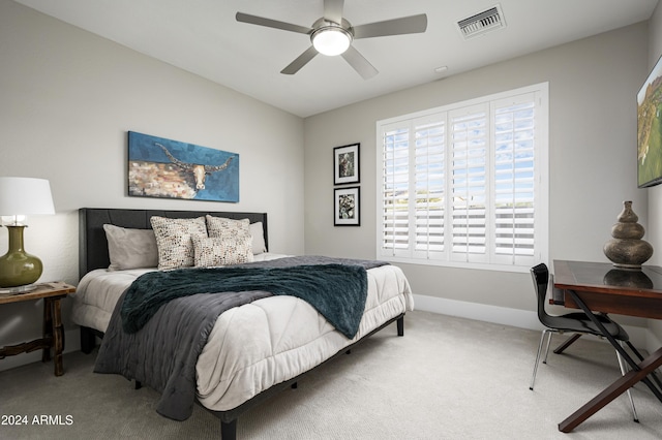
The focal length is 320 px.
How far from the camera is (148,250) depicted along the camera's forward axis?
2.81m

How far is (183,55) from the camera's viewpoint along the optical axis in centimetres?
315

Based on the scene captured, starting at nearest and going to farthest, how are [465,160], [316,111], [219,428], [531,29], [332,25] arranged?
[219,428] → [332,25] → [531,29] → [465,160] → [316,111]

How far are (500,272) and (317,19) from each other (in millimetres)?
2966

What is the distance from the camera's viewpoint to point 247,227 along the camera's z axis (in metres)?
3.53

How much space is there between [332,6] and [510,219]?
8.34 feet

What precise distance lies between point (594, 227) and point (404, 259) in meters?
1.87

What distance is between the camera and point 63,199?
8.66 ft

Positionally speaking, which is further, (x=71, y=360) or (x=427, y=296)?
(x=427, y=296)

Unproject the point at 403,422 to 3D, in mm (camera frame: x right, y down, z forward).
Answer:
(388, 1080, 1697)

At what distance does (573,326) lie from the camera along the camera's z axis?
1.95 metres

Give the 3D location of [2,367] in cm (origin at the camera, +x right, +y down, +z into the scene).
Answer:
(-238, 107, 232)

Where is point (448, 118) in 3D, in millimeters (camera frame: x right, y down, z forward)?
(1329, -1154, 3615)

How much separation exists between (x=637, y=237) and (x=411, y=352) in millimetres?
1712

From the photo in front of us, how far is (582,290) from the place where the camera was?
157 centimetres

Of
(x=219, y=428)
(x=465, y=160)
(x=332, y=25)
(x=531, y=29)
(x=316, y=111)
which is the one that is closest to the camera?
(x=219, y=428)

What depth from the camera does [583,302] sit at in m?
1.61

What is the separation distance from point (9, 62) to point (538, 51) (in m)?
4.48

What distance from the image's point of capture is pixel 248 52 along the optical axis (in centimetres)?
308

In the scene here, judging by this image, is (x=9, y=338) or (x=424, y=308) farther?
(x=424, y=308)

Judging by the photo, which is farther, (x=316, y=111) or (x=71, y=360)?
(x=316, y=111)

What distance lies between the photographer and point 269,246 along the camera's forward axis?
4441 millimetres

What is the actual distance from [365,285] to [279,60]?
2.41 m
